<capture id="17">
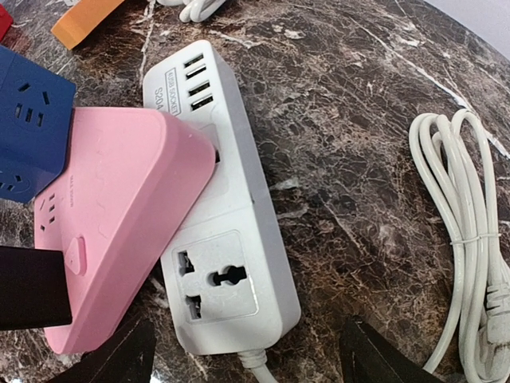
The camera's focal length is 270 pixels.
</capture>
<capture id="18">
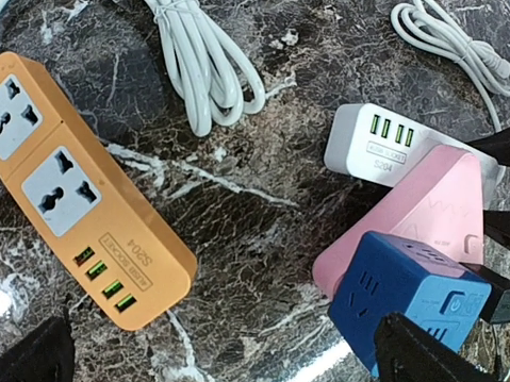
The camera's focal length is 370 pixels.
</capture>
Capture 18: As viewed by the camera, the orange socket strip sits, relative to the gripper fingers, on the left.
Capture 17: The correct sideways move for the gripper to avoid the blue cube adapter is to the right.
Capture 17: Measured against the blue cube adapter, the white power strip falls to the right in the image.
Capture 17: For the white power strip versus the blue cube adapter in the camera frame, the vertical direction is down.
